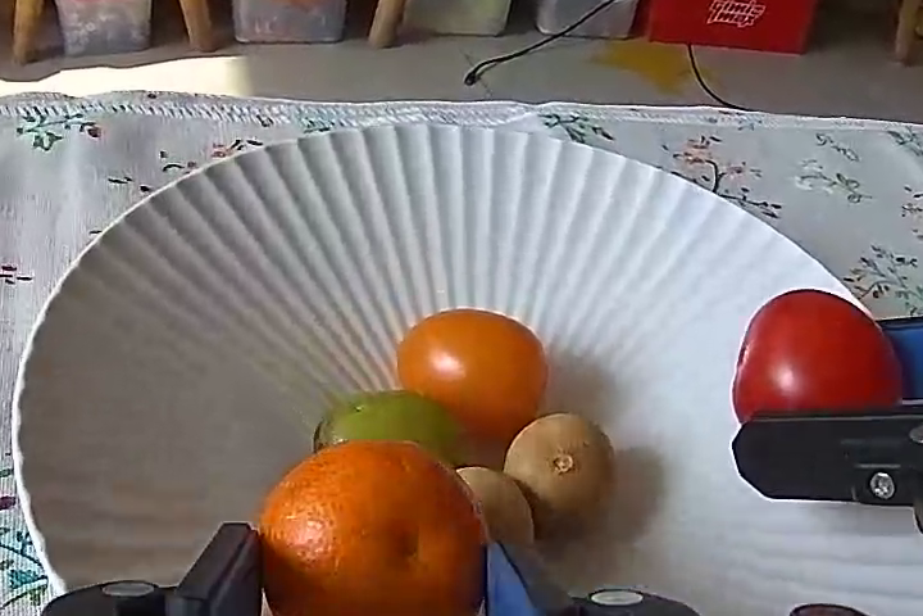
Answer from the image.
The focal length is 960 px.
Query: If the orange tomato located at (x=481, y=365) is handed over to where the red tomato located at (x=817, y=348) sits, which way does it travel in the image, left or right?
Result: Right.
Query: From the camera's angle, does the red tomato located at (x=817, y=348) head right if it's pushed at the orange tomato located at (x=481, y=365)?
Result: No.
